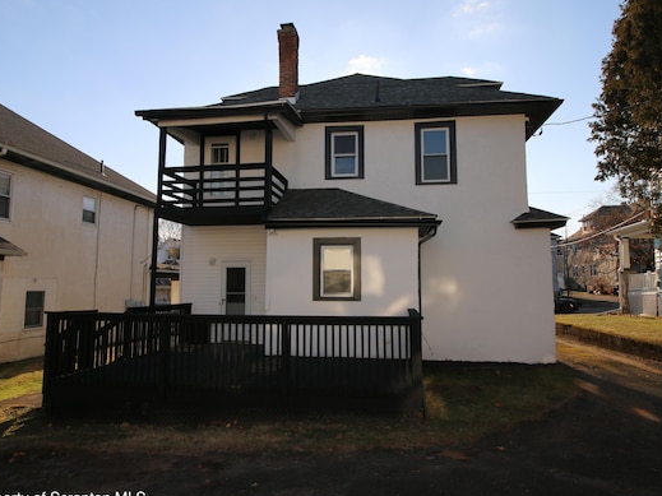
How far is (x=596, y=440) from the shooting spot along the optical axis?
19.4ft

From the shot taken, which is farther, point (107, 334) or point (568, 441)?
point (107, 334)

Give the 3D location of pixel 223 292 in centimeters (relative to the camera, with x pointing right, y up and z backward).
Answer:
(-299, -124, -1183)

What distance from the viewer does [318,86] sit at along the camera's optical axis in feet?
47.9

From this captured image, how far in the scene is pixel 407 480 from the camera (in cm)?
467

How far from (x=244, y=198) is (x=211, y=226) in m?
1.60

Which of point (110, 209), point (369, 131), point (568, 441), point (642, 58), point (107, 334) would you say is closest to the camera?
point (568, 441)

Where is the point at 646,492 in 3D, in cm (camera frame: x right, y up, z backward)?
(322, -250, -436)

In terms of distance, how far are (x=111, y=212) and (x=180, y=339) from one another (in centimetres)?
1222

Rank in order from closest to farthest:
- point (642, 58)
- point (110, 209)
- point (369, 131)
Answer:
point (642, 58) → point (369, 131) → point (110, 209)

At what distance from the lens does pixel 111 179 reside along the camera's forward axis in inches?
680

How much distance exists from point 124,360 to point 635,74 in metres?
12.2

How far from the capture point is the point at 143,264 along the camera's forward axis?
1899 centimetres

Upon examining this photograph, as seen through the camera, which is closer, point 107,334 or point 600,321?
point 107,334

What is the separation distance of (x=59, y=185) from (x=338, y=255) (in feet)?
35.5

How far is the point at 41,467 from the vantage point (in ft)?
16.9

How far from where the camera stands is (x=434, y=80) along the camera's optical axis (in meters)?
14.1

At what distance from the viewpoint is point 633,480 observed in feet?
15.3

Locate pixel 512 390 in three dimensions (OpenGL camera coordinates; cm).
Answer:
(358, -282, -843)

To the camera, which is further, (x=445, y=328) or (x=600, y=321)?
(x=600, y=321)

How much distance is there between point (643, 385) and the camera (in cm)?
875

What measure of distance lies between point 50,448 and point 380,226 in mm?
7232

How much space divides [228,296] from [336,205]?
401 centimetres
